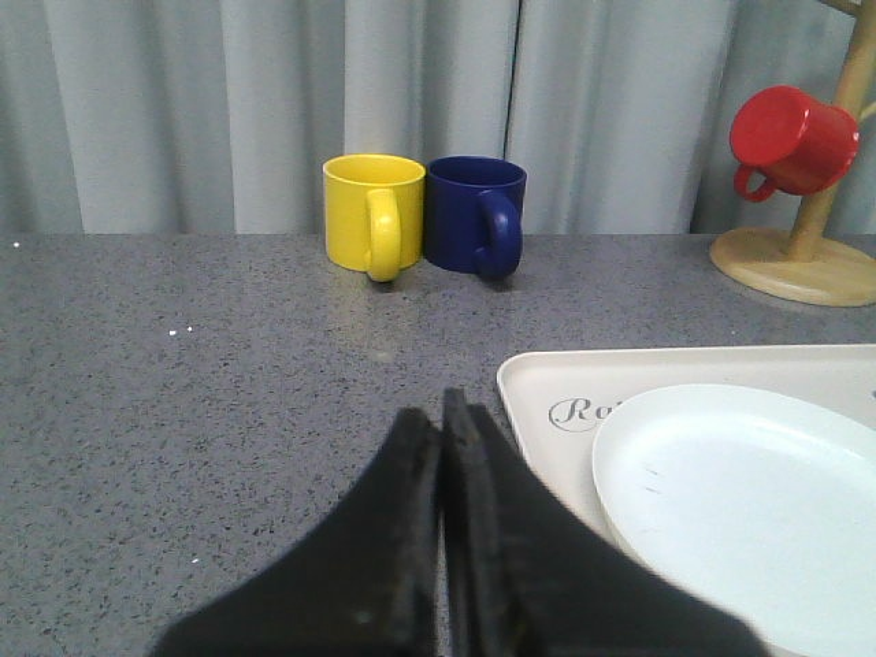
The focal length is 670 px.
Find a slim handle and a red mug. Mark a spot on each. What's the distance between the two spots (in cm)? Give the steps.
Slim handle: pixel (385, 256), depth ~ 52.8 cm
Red mug: pixel (798, 140), depth ~ 50.0 cm
Offset across the image ~ 31.9 cm
Depth offset = 52.8 - 50.0 = 2.8 cm
Total distance = sqrt(offset across the image**2 + depth offset**2) = sqrt(31.9**2 + 2.8**2) = 32.0 cm
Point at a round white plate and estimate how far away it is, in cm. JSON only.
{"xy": [734, 489], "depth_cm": 35.9}
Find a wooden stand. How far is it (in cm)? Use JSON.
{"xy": [798, 266], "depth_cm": 60.6}
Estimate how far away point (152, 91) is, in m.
0.593
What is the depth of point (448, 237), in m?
0.584
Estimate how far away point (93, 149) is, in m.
0.593
